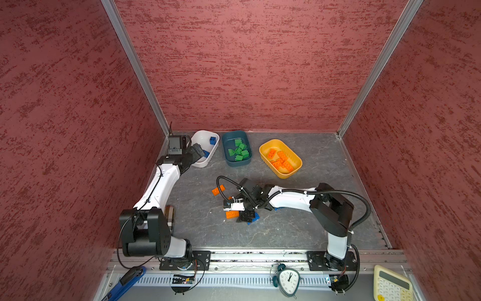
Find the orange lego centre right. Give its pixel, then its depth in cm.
(278, 165), 104.5 cm
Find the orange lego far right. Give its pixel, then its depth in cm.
(284, 157), 108.0 cm
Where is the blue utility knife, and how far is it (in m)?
(131, 277), 0.682 m
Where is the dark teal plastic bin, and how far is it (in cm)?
(238, 152), 110.4 cm
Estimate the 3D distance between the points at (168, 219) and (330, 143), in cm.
103.3
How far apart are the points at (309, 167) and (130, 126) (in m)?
0.975
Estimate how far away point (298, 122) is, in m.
1.206
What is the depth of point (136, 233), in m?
0.453
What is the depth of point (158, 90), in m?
1.040
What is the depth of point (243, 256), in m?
0.780
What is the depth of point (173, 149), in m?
0.666
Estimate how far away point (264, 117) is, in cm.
117.0
